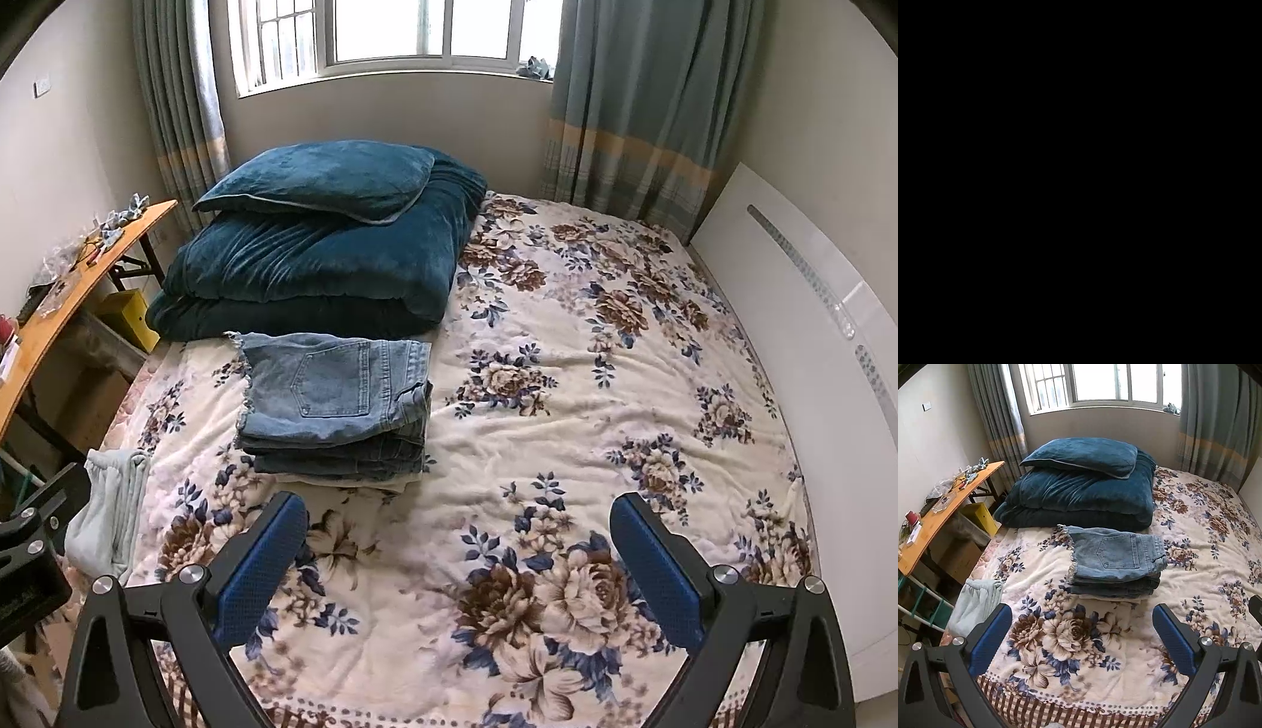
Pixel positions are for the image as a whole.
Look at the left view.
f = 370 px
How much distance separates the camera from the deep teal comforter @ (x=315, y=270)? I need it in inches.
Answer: The deep teal comforter @ (x=315, y=270) sits about 33.4 in away.
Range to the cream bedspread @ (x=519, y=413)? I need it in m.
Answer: About 0.816 m.
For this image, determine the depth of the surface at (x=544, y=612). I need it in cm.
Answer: It's 53.6 cm away.
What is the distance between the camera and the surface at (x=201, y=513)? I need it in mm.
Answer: The surface at (x=201, y=513) sits about 598 mm away.
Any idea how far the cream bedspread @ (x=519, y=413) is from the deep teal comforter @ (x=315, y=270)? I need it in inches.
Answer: Roughly 23.7 in.
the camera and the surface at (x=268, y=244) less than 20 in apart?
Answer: No
